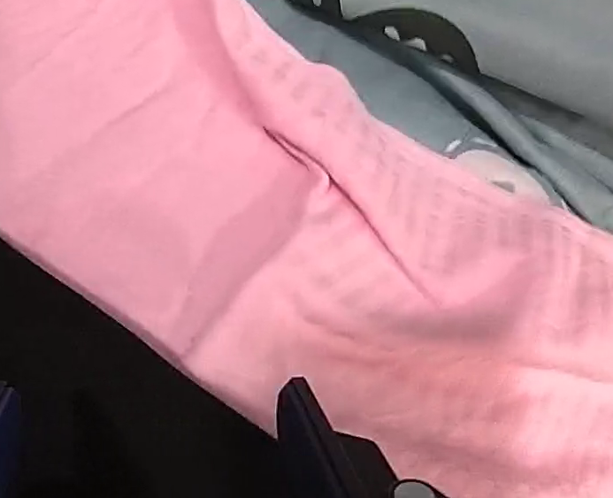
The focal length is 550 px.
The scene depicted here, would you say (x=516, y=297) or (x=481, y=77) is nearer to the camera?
(x=516, y=297)

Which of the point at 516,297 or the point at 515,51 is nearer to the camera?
the point at 516,297

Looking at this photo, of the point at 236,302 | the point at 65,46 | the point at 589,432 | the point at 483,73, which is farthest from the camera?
the point at 483,73

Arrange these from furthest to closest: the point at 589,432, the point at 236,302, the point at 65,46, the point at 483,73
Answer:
1. the point at 483,73
2. the point at 65,46
3. the point at 589,432
4. the point at 236,302

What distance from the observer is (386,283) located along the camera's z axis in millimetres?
199

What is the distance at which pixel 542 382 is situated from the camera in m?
0.199

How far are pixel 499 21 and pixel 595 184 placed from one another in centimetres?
9.1

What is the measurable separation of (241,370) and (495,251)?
0.378ft

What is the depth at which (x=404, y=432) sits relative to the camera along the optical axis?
0.176 m

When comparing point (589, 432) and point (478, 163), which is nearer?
point (589, 432)

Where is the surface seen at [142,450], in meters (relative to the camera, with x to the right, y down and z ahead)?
(-0.044, 0.058, 0.143)

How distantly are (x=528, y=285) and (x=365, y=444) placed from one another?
13.1cm

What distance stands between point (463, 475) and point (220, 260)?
11.5 centimetres

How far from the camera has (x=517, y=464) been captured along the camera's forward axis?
183mm

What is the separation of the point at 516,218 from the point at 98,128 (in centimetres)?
18.0

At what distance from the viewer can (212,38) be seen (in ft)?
0.760

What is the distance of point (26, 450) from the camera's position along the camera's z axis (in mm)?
131

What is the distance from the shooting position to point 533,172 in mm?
249

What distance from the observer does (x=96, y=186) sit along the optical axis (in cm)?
19.0

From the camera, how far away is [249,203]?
0.203m

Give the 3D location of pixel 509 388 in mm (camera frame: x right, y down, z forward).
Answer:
(80, 51, 194)

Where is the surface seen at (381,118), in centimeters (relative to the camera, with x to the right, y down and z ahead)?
(3.5, -5.7, 24.0)

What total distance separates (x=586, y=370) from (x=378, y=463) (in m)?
0.148
